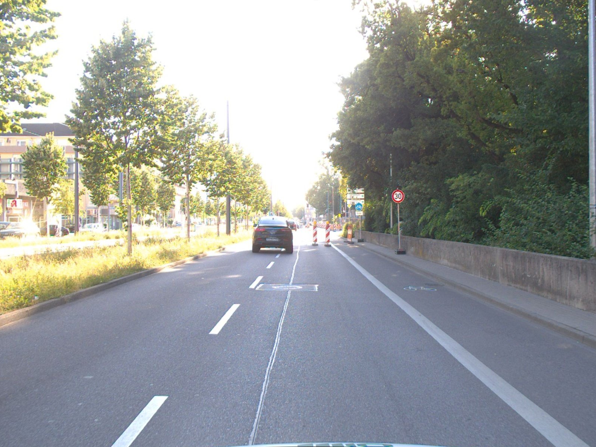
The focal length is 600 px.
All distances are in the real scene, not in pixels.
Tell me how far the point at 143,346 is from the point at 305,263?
1547 centimetres

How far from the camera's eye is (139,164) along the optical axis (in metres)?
19.6

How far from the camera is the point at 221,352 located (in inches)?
284

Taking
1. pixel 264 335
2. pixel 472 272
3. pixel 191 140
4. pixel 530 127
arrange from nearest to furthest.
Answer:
pixel 264 335 → pixel 530 127 → pixel 472 272 → pixel 191 140

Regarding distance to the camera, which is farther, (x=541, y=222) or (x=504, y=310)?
(x=541, y=222)

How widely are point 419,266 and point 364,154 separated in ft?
67.6

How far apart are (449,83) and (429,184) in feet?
14.9

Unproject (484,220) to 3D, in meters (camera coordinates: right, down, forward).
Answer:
(6.13, -0.10, 19.61)

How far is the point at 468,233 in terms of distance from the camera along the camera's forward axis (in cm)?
2132

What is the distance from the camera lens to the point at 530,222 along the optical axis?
14.1m

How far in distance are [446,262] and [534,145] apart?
680 centimetres

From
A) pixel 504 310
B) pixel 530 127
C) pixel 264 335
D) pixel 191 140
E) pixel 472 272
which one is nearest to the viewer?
pixel 264 335

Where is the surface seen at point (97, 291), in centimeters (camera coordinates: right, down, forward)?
(-408, 131, 1231)

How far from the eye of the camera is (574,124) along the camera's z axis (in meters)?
13.1

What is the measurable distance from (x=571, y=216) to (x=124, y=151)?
44.3 ft

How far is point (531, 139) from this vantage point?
15495 millimetres

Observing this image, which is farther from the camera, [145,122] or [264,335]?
[145,122]

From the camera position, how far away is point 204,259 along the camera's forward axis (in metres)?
23.6

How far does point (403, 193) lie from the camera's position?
94.1 ft

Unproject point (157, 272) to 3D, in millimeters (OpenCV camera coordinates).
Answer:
(-4020, 1334, 17346)

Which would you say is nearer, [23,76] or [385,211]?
[23,76]

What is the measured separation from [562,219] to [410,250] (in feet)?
47.8

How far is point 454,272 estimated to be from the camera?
17777 millimetres
